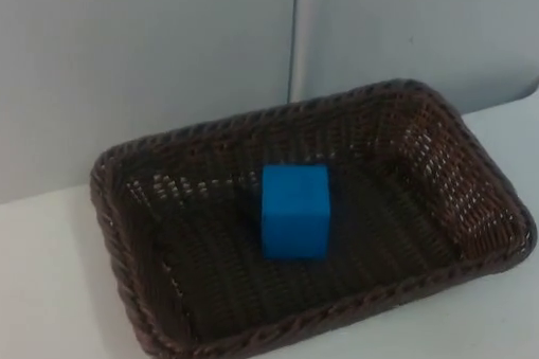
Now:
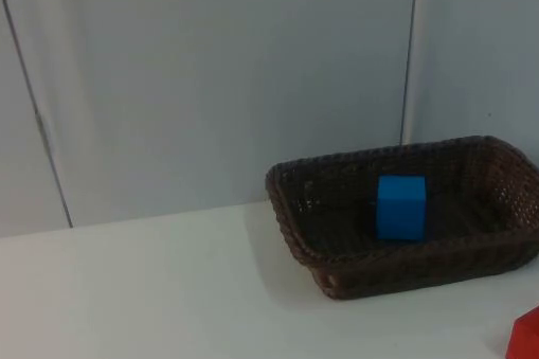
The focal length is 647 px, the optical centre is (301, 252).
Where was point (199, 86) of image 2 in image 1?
out of view
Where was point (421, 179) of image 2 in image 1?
[323, 170]
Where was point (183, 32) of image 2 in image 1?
out of view
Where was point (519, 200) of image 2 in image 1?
[451, 184]
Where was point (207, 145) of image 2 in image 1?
out of view
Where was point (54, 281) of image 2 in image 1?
out of view
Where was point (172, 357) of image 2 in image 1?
out of view
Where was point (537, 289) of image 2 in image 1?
[472, 318]
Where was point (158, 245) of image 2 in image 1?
out of view
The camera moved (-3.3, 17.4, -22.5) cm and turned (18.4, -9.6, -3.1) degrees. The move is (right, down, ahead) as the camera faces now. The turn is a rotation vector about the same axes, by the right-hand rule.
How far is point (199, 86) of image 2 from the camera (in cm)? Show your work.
In image 1: out of view, so can't triangulate
Depth ≈ 68.0 cm
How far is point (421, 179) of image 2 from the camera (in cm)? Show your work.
In image 1: (323, 170)
Lens distortion: small
Without the rotation = (323, 170) rotated by (-18.4, 9.6, 3.1) degrees = (434, 385)
Shift in y = 385 - 179 = 206 px
Pixels from centre = 385 - 252 = 133 px
Depth = (focal length × move down - pixels from centre × move ahead) / shift = (647 × 17.4 - 133 × (-22.5)) / 206 = (11257.8 - (-2992.5)) / 206 = 14250.3 / 206 = 69.2 cm
